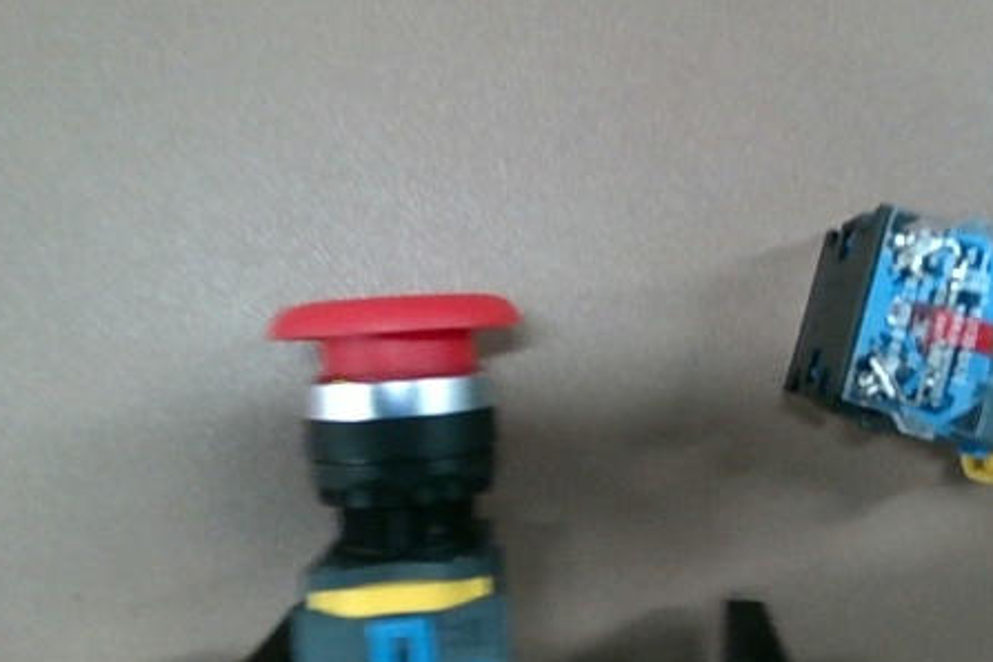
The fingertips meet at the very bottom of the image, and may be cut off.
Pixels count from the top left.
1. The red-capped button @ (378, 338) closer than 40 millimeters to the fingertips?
No.
